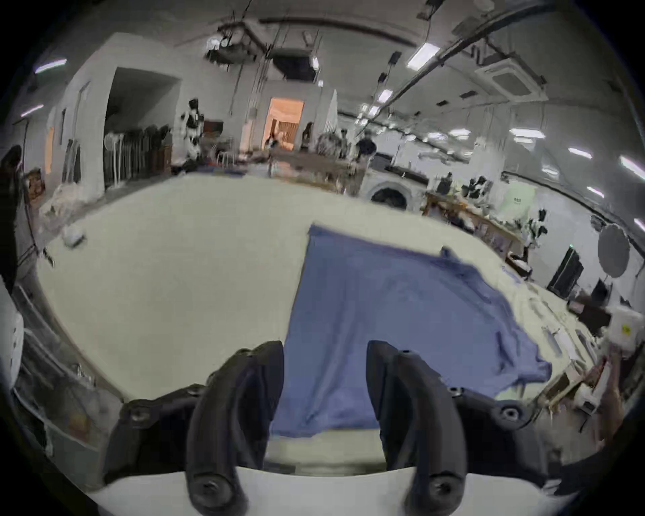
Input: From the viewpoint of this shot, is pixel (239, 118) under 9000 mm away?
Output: yes
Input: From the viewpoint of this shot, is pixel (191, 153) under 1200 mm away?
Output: no
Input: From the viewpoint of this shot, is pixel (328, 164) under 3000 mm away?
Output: yes
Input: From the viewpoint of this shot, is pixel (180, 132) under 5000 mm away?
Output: yes
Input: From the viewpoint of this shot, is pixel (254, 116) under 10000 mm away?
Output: yes
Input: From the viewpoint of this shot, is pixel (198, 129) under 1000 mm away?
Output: no
